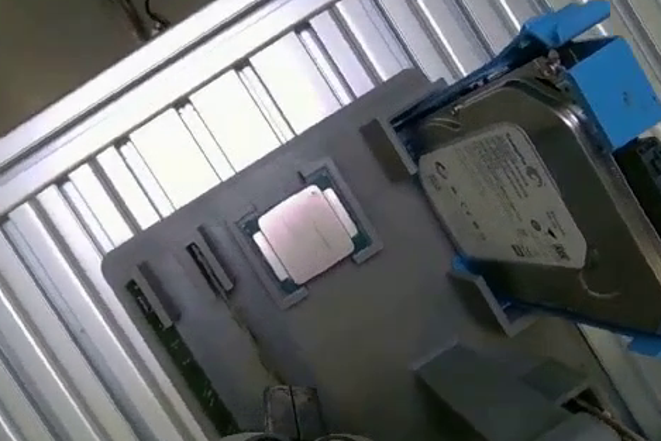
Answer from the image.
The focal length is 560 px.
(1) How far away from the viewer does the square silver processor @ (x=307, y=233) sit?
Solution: About 289 mm
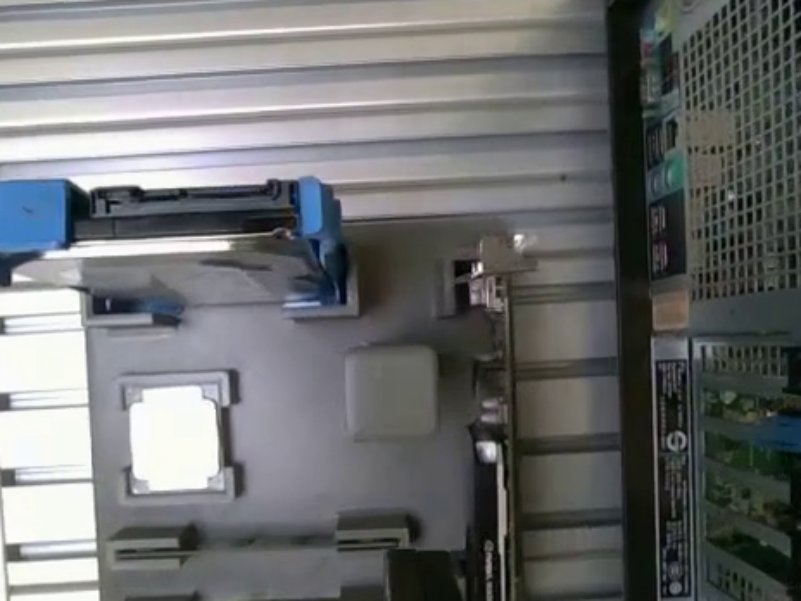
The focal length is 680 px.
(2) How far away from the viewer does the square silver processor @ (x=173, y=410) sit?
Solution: About 330 mm
